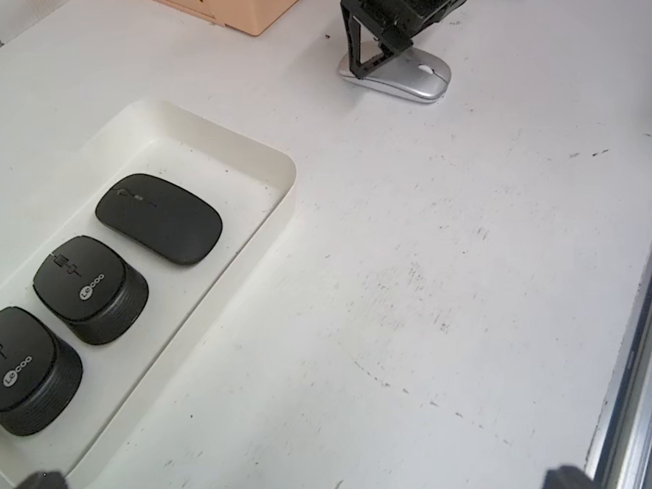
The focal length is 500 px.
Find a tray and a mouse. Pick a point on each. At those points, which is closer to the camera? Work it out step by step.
Tray: pixel (164, 141), depth: about 47.7 cm
Mouse: pixel (149, 209), depth: about 40.1 cm
Compare the depths: 40.1 < 47.7
Closer: mouse
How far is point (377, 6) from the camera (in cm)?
40.0
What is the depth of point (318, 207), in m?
0.416
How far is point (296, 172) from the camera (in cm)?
40.2
